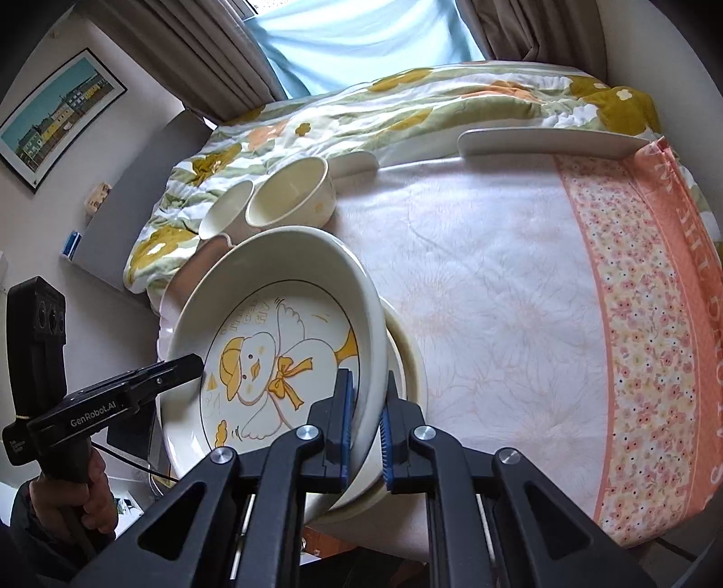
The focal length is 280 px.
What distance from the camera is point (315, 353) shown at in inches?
5.35

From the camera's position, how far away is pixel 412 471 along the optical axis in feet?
0.214

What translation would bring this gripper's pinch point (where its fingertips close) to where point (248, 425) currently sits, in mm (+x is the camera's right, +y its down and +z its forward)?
(-66, 31, 11)

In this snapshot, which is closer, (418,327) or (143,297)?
(418,327)

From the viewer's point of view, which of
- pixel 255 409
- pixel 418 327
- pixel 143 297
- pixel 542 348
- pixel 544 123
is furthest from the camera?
pixel 143 297

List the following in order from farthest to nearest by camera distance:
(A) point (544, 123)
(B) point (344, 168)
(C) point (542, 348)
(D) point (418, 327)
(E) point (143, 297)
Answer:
(E) point (143, 297)
(A) point (544, 123)
(B) point (344, 168)
(D) point (418, 327)
(C) point (542, 348)

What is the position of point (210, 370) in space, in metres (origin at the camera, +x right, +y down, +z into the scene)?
(-0.105, 0.043, 0.169)

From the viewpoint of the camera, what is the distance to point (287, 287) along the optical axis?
0.160 meters

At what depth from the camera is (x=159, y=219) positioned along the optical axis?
2.715 ft

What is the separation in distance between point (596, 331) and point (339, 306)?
184 millimetres

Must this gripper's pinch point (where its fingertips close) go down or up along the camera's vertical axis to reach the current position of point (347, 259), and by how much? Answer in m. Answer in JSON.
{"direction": "up", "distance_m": 0.057}

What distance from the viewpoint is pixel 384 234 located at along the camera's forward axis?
264 mm

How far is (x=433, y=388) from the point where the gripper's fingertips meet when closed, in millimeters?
81

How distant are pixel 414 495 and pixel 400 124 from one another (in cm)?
65.6

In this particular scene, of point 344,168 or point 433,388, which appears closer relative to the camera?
point 433,388

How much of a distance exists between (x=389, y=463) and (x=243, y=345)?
4.97 inches

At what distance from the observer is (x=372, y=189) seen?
0.971ft

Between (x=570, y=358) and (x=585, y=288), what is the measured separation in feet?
0.189

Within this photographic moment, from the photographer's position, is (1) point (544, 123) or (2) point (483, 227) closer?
(2) point (483, 227)

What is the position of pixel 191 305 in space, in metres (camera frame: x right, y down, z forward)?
(-0.121, -0.001, 0.171)

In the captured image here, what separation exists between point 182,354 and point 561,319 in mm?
276

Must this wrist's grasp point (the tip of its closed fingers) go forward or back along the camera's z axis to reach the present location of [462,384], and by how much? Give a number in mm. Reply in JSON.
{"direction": "forward", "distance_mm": 52}

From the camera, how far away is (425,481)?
63mm

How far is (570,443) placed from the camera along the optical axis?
0.129 meters

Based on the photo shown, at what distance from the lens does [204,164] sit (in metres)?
0.937

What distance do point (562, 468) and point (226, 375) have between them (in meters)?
0.232

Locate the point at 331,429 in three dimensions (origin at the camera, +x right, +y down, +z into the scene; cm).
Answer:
(-0.9, 3.8, 8.0)
